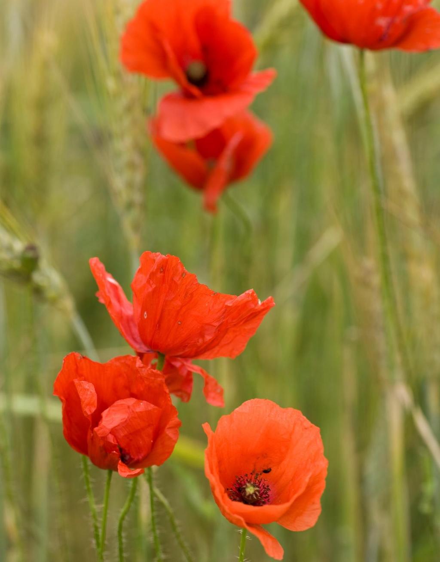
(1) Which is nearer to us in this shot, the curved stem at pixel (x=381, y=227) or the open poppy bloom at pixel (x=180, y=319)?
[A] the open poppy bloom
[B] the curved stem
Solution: A
